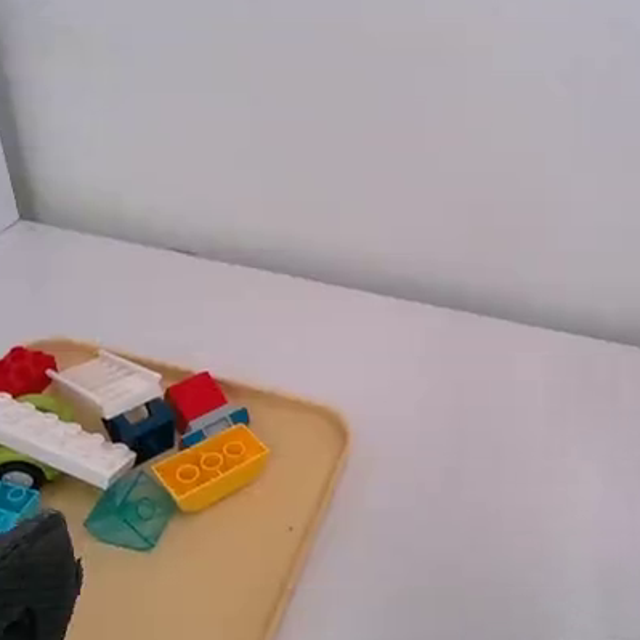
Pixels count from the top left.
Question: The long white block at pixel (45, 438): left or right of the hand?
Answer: Easy: left.

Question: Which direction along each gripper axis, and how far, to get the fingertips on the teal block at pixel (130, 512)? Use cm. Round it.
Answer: The hand-frame displacement from the fingertips to the teal block at pixel (130, 512) is 14 cm to the left, 19 cm down and 20 cm forward.

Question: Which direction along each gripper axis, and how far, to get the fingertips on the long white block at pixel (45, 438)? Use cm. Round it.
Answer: The hand-frame displacement from the fingertips to the long white block at pixel (45, 438) is 20 cm to the left, 16 cm down and 23 cm forward.

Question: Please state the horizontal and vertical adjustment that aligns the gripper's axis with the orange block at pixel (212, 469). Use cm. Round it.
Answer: To center the orange block at pixel (212, 469) on the tool axis, the gripper moves 10 cm to the left and 18 cm down.

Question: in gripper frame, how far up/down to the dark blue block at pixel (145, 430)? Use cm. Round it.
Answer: The up/down offset of the dark blue block at pixel (145, 430) from the tool axis, in the gripper's frame, is 17 cm down.

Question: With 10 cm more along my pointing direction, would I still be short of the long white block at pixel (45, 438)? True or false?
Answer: true

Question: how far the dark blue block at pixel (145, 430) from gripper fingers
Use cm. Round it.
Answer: I'd put it at 33 cm.

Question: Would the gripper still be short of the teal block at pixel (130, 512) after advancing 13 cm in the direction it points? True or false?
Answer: true

